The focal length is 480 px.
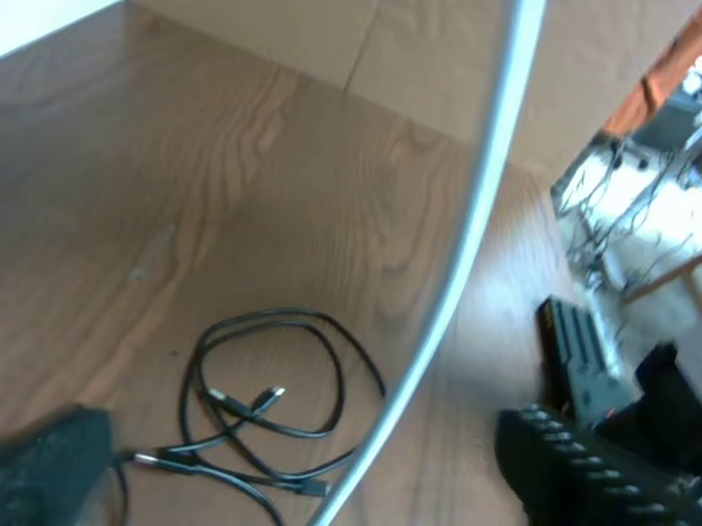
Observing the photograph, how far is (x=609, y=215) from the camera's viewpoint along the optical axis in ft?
9.479

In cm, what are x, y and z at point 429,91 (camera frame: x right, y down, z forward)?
(12.9, -28.9, 81.4)

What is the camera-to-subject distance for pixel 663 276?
2380 millimetres

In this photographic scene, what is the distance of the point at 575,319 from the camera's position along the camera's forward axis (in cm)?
58.1

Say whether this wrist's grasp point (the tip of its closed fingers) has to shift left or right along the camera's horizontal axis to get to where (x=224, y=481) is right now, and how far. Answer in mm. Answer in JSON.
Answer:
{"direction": "left", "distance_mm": 80}

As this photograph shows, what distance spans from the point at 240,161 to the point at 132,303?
0.845 ft

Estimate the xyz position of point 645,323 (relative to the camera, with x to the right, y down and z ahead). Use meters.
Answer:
(1.344, 0.279, 2.299)

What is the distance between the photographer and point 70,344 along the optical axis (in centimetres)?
34.9

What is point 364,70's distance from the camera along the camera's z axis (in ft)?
2.645

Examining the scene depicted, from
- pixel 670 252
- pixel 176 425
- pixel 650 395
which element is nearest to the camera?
pixel 176 425

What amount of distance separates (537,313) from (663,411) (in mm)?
244

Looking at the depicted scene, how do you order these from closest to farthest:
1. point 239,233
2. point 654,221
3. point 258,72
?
point 239,233 < point 258,72 < point 654,221

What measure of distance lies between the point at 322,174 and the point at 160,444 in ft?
1.330

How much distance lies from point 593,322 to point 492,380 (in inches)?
7.11

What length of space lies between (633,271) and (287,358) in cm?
262.2

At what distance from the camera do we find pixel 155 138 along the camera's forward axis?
55.7cm

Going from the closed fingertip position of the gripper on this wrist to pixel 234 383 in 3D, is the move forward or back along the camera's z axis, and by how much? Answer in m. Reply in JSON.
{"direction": "forward", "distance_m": 0.287}

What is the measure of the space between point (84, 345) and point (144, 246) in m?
0.120

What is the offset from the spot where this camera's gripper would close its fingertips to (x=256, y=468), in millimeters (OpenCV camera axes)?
(-60, 117, 247)

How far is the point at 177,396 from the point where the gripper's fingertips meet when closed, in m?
0.296

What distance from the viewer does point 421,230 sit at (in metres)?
0.628

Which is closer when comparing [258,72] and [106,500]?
[106,500]

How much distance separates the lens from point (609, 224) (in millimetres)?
2784

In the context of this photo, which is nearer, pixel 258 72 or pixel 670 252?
pixel 258 72

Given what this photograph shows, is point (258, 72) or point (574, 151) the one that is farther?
point (574, 151)

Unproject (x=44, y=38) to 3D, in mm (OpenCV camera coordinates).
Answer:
(-423, -311, 614)

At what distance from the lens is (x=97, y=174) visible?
0.479 m
